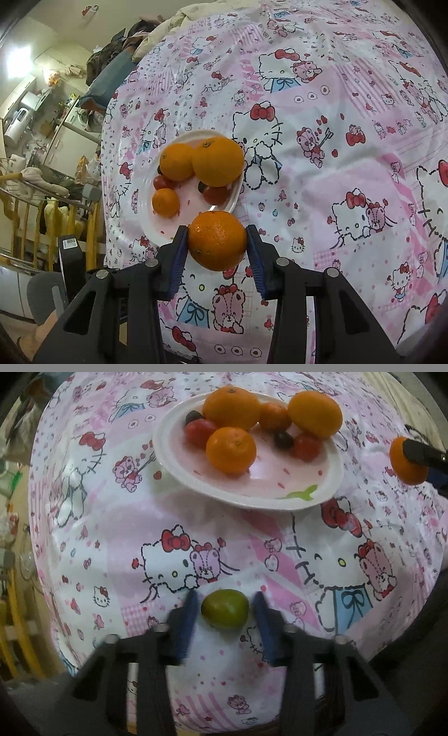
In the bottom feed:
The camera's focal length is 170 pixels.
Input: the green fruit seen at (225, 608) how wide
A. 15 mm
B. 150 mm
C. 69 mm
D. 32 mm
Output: D
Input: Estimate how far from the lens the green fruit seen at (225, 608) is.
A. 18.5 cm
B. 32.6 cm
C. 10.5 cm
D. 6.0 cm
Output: C
